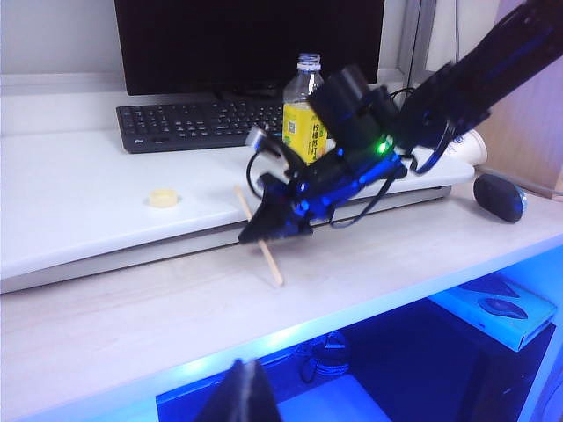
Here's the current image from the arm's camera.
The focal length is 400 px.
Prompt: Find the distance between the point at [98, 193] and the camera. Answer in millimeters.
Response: ~522 mm

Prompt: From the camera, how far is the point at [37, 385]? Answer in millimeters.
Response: ~320 mm

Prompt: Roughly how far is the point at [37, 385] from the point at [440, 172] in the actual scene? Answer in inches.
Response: ~23.4 in

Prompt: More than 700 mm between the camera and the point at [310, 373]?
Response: Yes

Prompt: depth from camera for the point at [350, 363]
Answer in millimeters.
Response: ~1221 mm

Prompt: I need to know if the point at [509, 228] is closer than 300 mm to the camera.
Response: No

